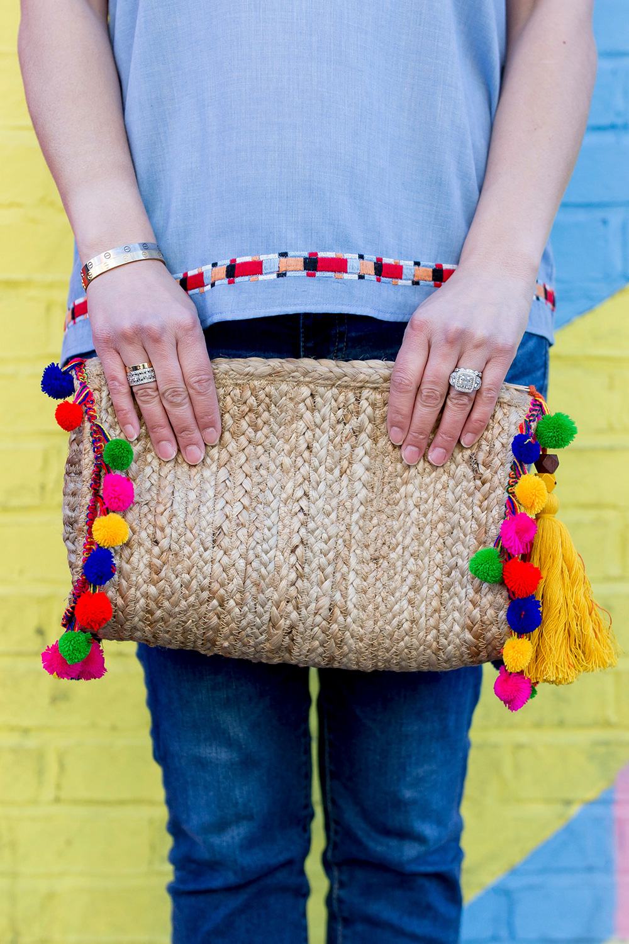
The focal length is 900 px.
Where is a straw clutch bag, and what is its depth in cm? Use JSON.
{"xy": [299, 528], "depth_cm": 71.7}
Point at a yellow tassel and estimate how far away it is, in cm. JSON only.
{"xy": [566, 608], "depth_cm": 72.1}
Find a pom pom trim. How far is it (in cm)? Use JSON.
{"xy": [92, 553], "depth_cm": 70.3}
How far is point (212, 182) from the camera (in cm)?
71.1
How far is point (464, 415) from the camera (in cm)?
71.1
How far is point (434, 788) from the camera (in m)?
0.858
